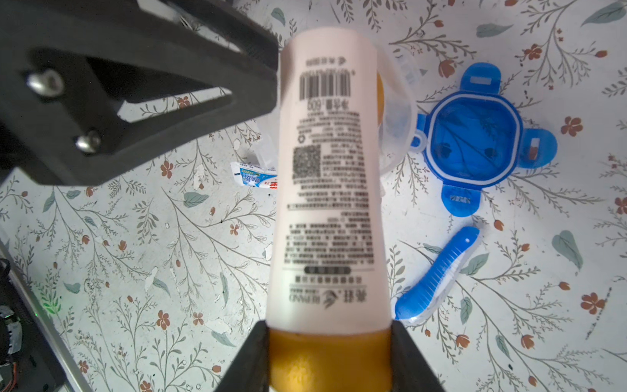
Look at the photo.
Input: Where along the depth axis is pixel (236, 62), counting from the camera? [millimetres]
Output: 87 mm, roughly.
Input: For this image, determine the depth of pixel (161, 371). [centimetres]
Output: That's 31.6 cm.
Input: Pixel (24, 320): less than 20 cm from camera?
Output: Nope.
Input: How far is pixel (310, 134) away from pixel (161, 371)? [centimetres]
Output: Around 35.4 cm.
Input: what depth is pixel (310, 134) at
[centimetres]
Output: I'd say 9.1 cm.
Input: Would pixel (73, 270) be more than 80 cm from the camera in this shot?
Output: Nope.
